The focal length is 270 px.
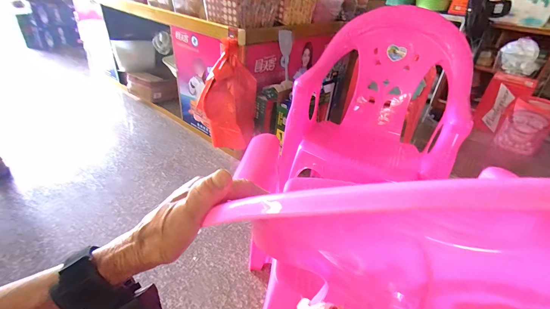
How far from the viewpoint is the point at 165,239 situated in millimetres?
220

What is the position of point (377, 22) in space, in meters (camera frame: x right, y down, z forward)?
(0.458, -0.589, 1.225)

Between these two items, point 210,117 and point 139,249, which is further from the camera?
point 210,117

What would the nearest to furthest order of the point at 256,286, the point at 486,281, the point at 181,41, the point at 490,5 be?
1. the point at 486,281
2. the point at 256,286
3. the point at 181,41
4. the point at 490,5

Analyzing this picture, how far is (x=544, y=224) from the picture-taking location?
0.509ft

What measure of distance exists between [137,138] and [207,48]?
679 millimetres

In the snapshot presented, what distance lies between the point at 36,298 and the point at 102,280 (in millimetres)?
46

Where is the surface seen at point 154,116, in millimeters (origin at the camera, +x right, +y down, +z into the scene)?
(-828, -260, 1896)

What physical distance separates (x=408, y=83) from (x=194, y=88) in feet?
3.824

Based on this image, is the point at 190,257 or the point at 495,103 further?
the point at 495,103

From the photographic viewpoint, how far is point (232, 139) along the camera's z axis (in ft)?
4.685

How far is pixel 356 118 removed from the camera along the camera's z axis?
123.9 centimetres

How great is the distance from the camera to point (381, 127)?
1.198 m

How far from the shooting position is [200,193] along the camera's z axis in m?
0.216

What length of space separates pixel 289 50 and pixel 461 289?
4.813 feet

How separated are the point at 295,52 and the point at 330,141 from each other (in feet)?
2.213

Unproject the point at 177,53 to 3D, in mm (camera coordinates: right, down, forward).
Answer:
(-568, -590, 1608)

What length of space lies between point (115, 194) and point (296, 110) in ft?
3.254

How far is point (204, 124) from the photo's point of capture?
1.730 meters

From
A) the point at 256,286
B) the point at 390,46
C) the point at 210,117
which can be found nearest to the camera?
the point at 256,286

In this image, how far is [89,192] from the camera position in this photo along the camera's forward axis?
51.75 inches

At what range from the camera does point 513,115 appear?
6.666 ft

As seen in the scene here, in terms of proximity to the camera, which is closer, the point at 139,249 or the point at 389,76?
the point at 139,249
